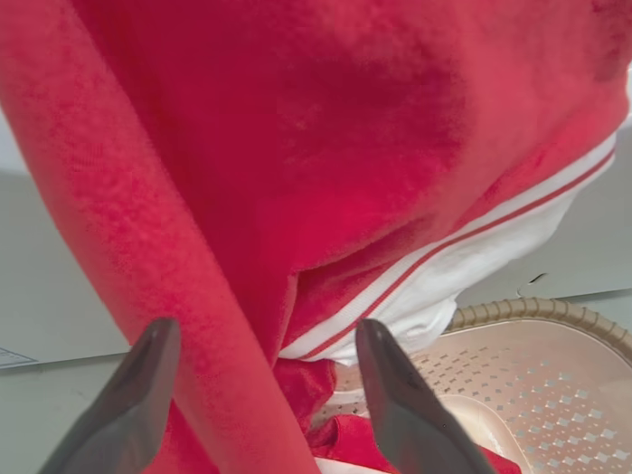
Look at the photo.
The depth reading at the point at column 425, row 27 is 0.090 meters.
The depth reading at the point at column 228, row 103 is 0.097 meters.
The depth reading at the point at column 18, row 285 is 0.186 meters.
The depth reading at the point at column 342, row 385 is 0.216 meters.
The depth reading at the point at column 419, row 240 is 0.138 meters.
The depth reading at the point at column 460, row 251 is 0.167 meters.
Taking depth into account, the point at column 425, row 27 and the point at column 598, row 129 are 0.085 meters apart.
